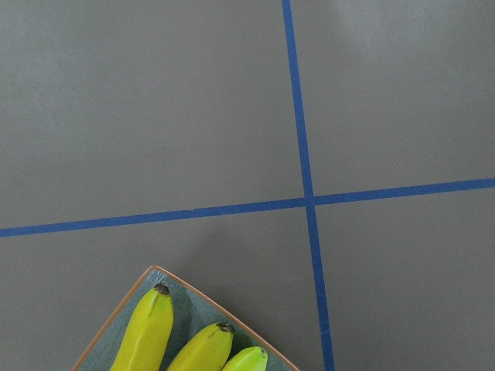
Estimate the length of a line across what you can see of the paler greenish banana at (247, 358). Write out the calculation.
Real size ≈ 3.2 cm
Opposite edges: (230, 358), (267, 358)
Apparent size = 267 − 230 = 37 px
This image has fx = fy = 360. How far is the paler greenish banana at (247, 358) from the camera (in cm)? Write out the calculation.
Depth = focal length × real size ÷ apparent size = 360 × 3.2 ÷ 37 = 31.1 cm
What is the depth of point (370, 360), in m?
0.36
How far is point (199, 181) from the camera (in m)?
0.42
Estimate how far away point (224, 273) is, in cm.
39.7
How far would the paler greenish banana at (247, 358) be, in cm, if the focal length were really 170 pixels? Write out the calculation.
Depth = focal length × real size ÷ apparent size = 170 × 3.2 ÷ 37 = 14.7 cm
